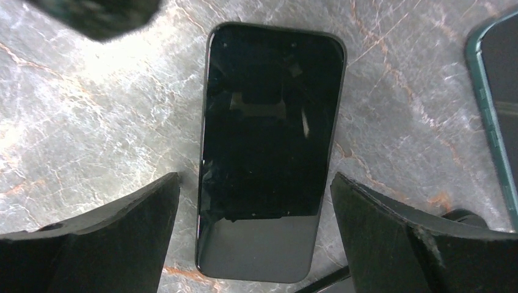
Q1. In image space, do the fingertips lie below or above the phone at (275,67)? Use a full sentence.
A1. The fingertips appear below the phone at (275,67) in the picture.

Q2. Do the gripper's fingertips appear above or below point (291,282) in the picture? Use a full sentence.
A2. In the picture, the gripper's fingertips are above point (291,282).

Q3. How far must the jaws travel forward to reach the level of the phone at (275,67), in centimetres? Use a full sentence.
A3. The gripper's remaining advance to be level with the phone at (275,67) is 3.5 centimetres.

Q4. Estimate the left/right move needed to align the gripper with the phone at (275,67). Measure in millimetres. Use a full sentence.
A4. The arm's lateral step to align the jaws with the phone at (275,67) is 11 millimetres to the right.

